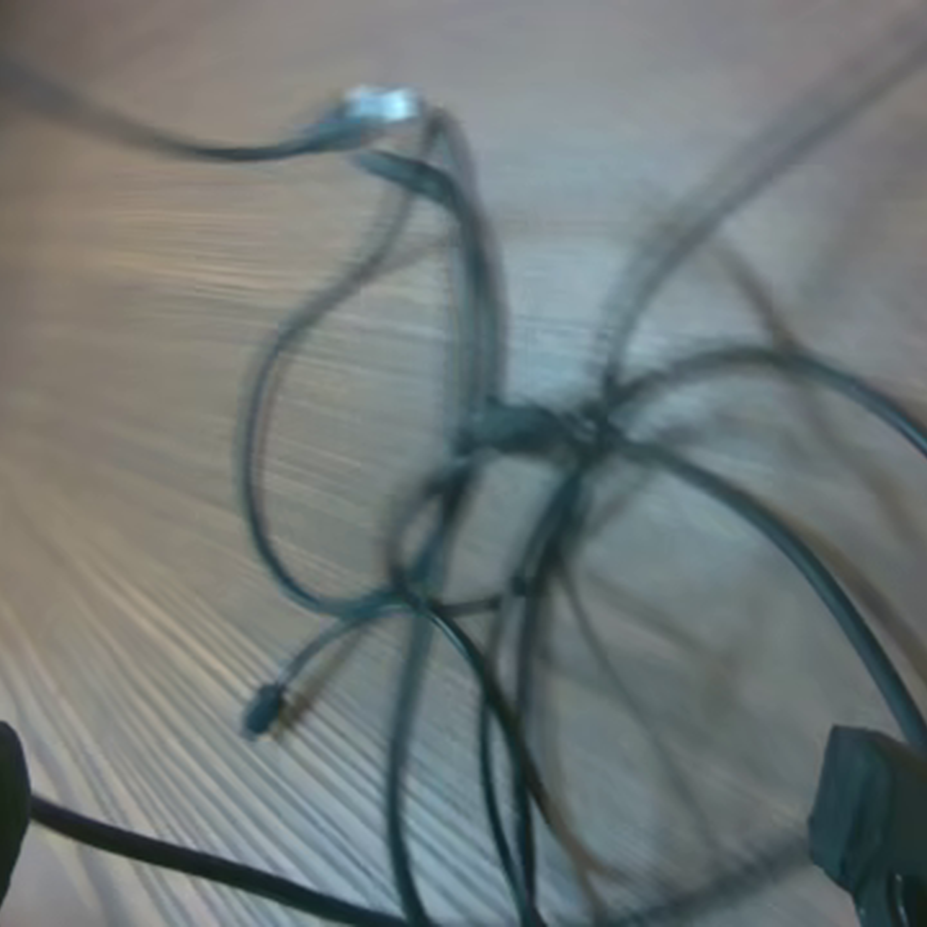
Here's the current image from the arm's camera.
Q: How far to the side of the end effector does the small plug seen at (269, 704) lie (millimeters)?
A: Left by 57 millimeters.
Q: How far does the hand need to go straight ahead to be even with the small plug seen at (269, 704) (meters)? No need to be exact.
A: 0.15 meters.
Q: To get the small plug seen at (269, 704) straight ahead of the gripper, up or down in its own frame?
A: Down.
